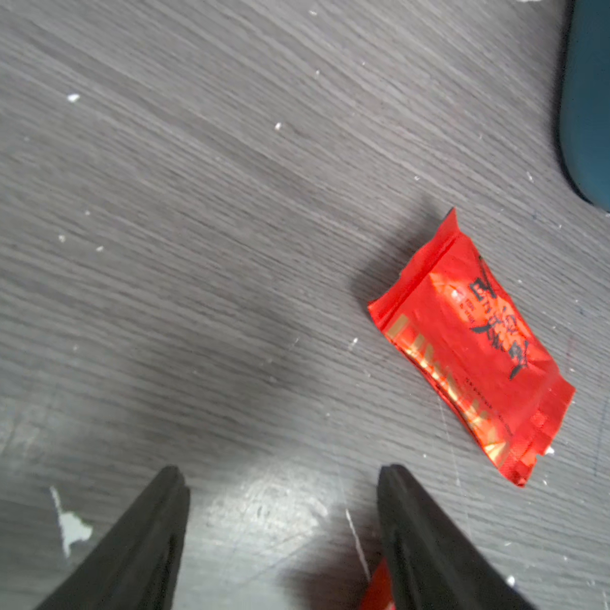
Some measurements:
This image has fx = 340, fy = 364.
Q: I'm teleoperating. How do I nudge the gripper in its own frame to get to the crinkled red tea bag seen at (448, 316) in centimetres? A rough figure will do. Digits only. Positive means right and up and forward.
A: 7, 2, 5
